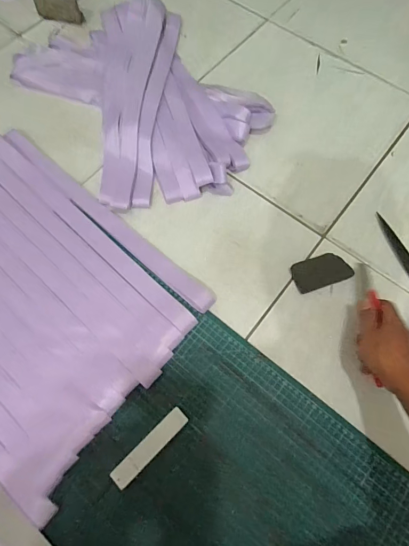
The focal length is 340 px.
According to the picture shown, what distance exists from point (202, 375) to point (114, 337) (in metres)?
0.140

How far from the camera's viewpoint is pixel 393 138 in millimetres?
646

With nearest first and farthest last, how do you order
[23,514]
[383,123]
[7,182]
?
[23,514], [7,182], [383,123]

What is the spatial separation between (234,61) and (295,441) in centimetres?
73.6

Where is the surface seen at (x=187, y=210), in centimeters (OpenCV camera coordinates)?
(-3.0, -10.9, 59.7)

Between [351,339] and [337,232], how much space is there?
0.184 m

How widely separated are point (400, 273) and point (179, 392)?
39.8 centimetres

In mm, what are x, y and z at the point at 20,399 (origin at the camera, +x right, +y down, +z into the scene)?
(-259, 178, 493)

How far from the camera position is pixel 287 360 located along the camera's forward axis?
1.691 ft

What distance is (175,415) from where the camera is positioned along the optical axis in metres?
0.474

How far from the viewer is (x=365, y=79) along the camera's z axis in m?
0.707

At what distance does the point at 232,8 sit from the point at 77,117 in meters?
0.447

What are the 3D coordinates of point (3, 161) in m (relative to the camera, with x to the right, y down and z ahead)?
(-0.352, -0.195, 0.607)

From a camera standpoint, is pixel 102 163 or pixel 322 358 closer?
pixel 322 358

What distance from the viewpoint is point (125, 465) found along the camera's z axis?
1.498 ft

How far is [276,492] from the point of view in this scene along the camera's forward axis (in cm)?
44.9

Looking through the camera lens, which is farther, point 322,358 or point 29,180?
point 29,180

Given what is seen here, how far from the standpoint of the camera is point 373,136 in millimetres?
644

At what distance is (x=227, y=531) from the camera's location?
1.417ft

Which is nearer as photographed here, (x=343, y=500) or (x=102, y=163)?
(x=343, y=500)

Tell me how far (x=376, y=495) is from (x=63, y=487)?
0.405 metres

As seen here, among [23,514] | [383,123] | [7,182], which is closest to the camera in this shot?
[23,514]

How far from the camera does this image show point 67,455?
45.7cm
